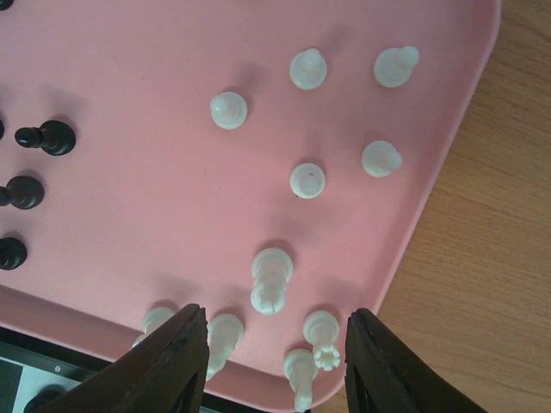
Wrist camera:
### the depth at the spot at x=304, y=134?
0.151 meters

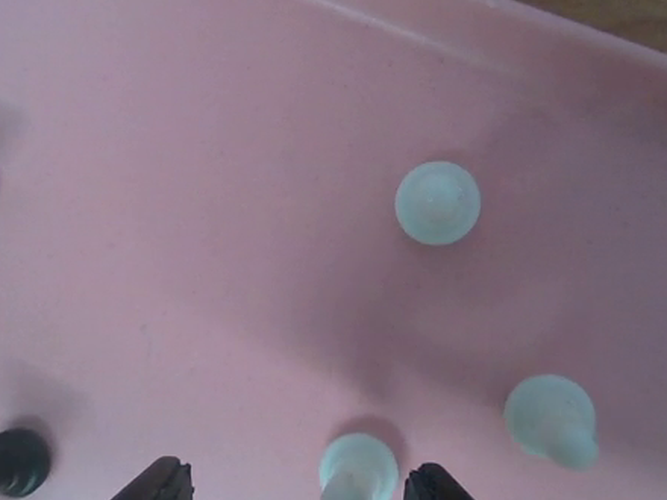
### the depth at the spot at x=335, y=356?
0.121 meters

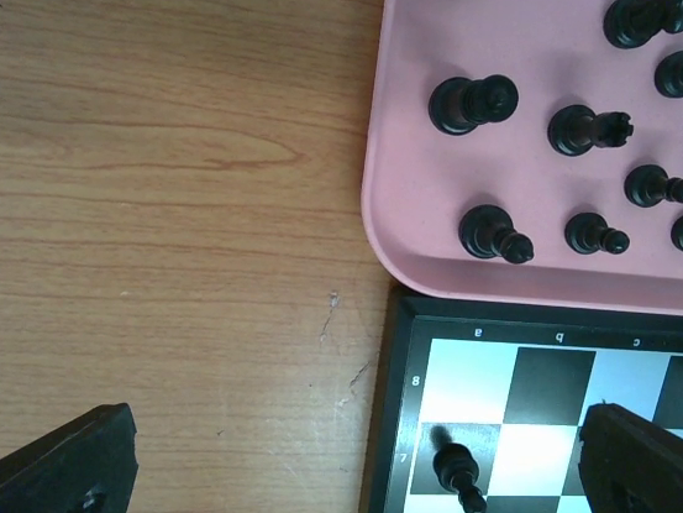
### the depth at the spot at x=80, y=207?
0.162 meters

